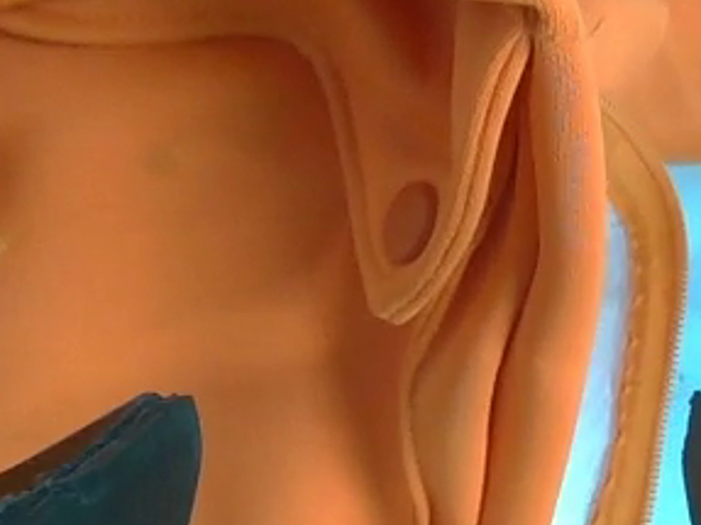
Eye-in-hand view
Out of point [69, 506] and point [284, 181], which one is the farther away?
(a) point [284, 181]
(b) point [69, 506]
a
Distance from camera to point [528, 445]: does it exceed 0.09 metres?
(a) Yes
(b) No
a
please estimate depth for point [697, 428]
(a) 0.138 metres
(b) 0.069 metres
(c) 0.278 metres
a
